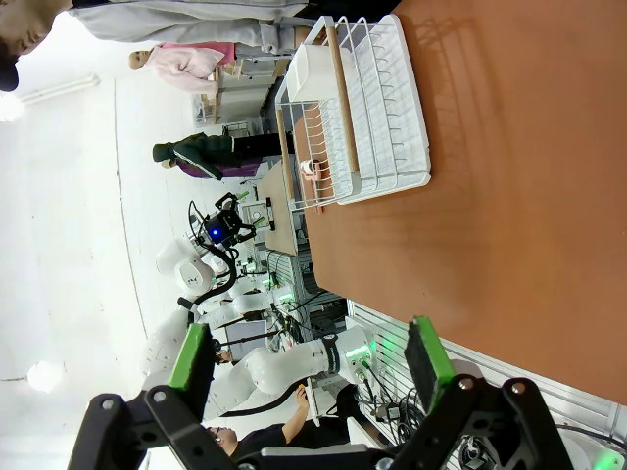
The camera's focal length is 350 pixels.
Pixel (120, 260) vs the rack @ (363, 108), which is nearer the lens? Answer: the rack @ (363, 108)
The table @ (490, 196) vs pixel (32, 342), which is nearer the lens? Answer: the table @ (490, 196)
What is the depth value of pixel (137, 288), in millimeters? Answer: 3171 mm
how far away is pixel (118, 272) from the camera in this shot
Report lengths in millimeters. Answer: 3123 mm
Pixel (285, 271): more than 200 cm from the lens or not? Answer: yes
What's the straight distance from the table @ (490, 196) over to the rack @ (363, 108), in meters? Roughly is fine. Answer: 0.42 m
